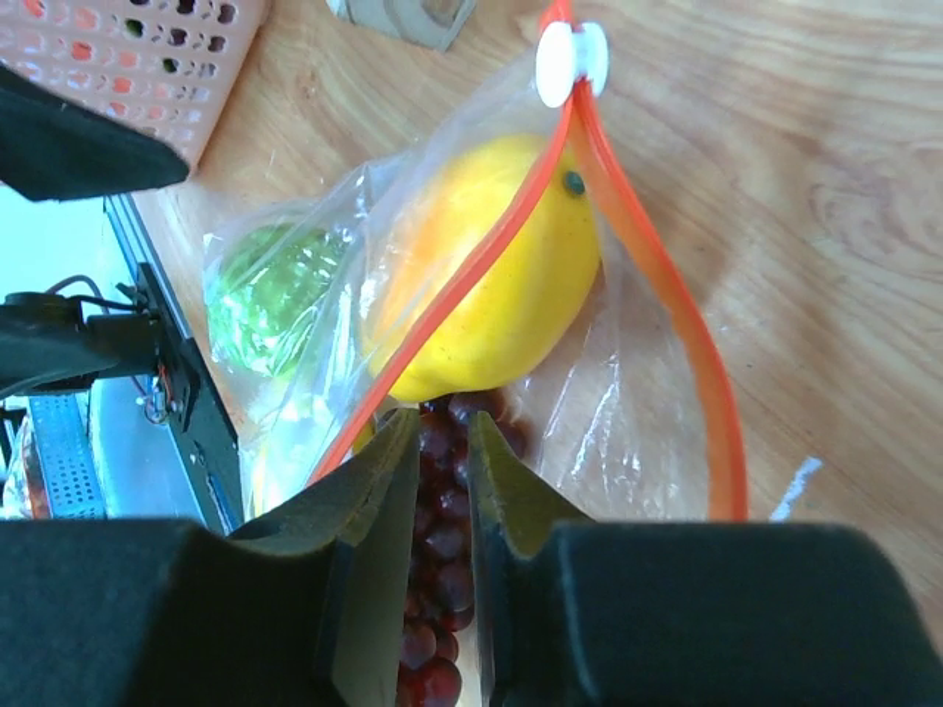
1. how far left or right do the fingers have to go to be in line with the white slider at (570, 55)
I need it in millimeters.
Probably 27 mm to the right.
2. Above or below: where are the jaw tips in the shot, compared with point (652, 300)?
In the shot, the jaw tips are below point (652, 300).
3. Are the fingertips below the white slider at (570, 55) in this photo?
Yes.
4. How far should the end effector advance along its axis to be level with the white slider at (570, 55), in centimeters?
3.6 cm forward.
